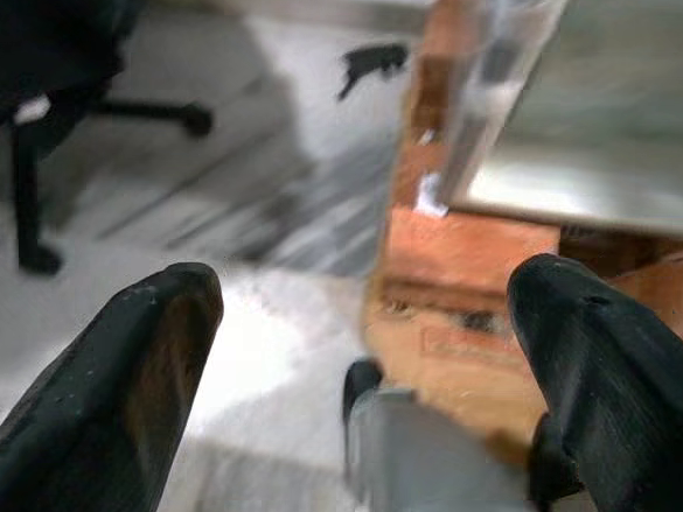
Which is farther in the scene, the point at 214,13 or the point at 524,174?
the point at 214,13

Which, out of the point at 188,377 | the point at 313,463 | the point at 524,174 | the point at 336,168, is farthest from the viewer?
the point at 336,168

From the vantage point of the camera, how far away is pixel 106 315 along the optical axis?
71 mm

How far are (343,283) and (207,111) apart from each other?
38.7 cm

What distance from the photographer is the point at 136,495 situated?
2.60 inches

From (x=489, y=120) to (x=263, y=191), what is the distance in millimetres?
513

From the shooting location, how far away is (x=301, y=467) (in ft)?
2.200

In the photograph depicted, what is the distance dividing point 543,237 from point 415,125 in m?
0.316

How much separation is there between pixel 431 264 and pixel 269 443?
35.7 centimetres

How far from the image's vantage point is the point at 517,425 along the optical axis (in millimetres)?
664

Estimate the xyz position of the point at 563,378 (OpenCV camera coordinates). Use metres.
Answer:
(0.037, 0.021, 0.080)

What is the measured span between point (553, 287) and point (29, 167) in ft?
3.032

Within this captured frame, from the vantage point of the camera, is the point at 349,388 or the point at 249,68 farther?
the point at 249,68

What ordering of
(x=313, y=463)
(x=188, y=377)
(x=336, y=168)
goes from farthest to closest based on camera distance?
1. (x=336, y=168)
2. (x=313, y=463)
3. (x=188, y=377)

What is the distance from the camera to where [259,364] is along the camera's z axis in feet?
2.366

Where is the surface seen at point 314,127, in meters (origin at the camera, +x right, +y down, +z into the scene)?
(-0.047, -0.224, 0.834)

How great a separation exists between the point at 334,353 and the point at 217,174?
37.3 cm

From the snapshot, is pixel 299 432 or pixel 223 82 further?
pixel 223 82

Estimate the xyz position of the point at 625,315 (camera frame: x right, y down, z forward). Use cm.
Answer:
(4.2, 0.9, 7.0)

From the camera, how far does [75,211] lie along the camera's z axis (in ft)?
2.748

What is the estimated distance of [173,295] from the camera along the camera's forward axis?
7.6cm

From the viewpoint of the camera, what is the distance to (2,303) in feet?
2.619

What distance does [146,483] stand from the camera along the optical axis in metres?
0.069
